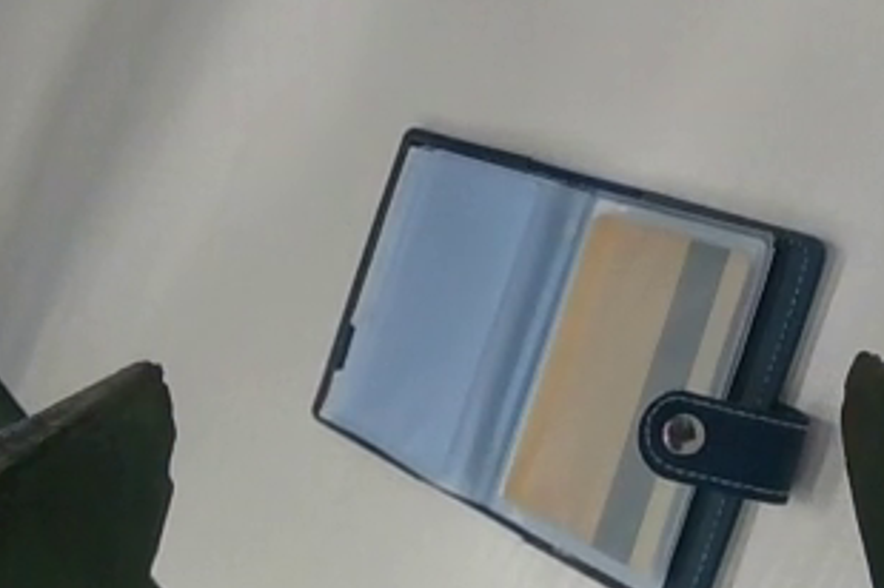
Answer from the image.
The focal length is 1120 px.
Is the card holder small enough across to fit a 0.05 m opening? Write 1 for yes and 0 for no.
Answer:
0
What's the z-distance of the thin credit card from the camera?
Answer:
0.302 m.
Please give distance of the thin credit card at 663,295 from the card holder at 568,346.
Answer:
0.033 m.
